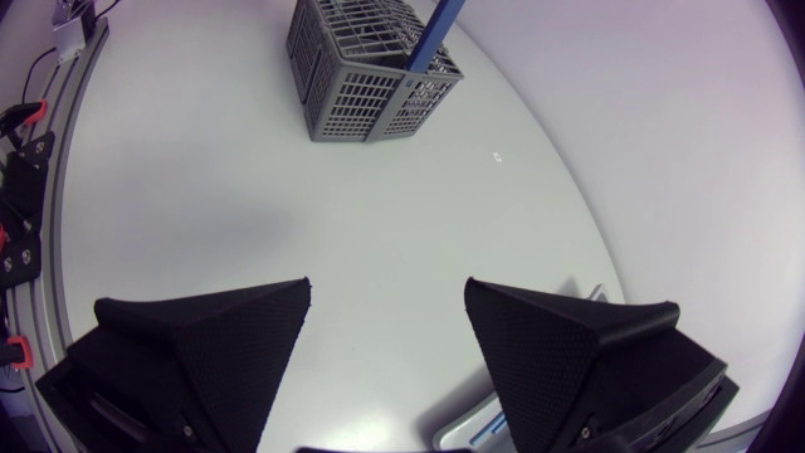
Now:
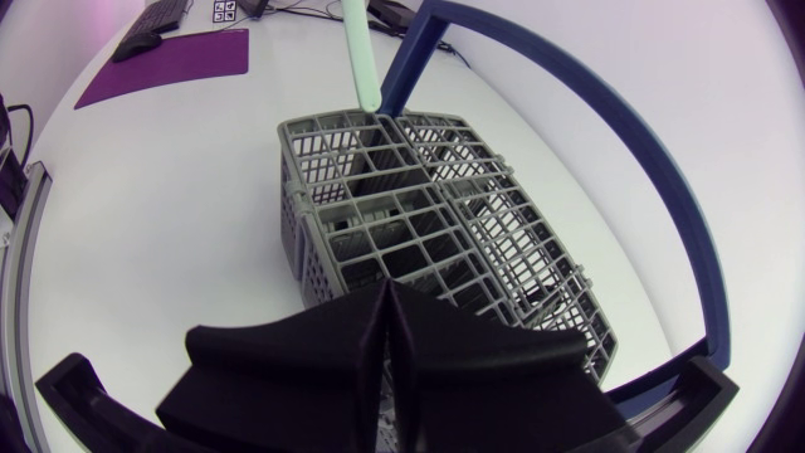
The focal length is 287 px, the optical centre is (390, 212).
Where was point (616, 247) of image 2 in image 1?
[527, 114]
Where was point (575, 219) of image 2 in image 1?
[485, 83]
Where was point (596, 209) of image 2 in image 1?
[512, 88]
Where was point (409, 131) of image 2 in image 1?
out of view
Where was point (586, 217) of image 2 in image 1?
[498, 87]
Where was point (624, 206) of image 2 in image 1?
[536, 88]
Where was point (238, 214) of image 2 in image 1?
[253, 35]
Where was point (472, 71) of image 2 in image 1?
out of view
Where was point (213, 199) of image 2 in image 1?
[238, 29]
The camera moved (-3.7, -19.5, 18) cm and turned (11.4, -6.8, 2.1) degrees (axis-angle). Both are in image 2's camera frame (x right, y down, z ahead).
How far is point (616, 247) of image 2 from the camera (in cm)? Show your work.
Same point in image 1: (527, 114)
Lens distortion: too large to triangulate
Estimated depth ≈ 42.0 cm
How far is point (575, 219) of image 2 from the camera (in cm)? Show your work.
Same point in image 1: (485, 83)
Lens distortion: too large to triangulate
Estimated depth ≈ 41.2 cm
